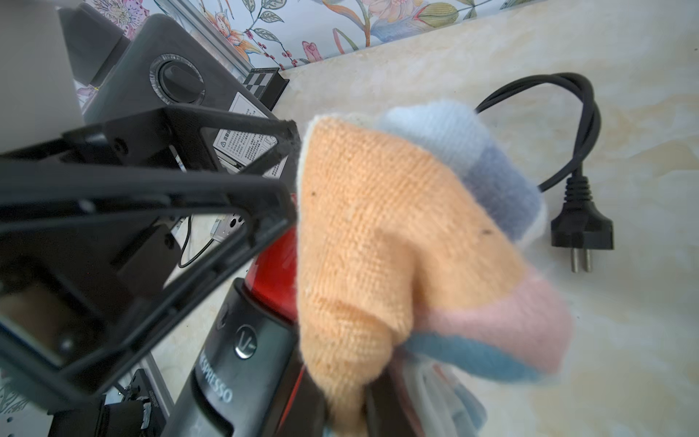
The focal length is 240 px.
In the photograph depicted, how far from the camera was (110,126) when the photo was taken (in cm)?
10.5

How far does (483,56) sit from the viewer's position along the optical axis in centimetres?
33.5

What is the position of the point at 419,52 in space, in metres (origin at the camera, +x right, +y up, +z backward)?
(0.130, 0.242, -0.405)

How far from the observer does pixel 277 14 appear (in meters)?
0.54

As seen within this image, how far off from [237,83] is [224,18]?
1.375ft

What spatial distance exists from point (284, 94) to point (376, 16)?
0.882 feet

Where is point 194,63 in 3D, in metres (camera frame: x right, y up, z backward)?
(-0.177, 0.164, -0.295)

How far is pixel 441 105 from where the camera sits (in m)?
0.06

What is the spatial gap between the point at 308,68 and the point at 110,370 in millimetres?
638

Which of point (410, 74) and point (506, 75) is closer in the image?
point (506, 75)

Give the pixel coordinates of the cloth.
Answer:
(378, 234)

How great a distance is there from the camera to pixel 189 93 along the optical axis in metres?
0.29

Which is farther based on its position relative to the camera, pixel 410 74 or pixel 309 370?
pixel 410 74

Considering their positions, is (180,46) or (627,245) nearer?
(627,245)

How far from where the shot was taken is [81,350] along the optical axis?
0.216 feet

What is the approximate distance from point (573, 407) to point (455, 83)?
34.3cm

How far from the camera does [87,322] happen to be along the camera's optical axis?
68 millimetres

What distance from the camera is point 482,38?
0.35 metres
